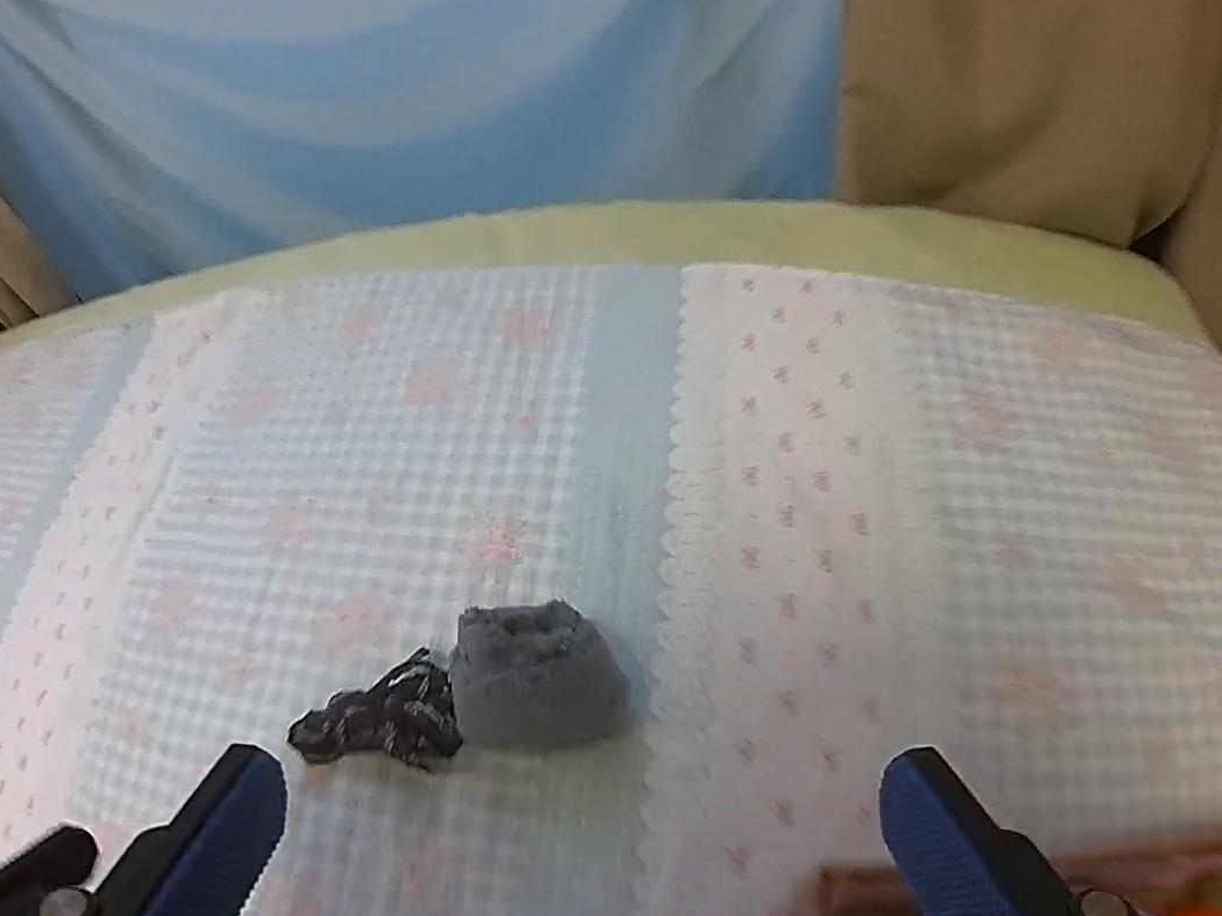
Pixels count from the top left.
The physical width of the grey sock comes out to 8.3 cm.
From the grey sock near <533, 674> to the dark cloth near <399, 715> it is 11.3 cm.
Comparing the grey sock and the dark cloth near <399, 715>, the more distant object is the dark cloth.
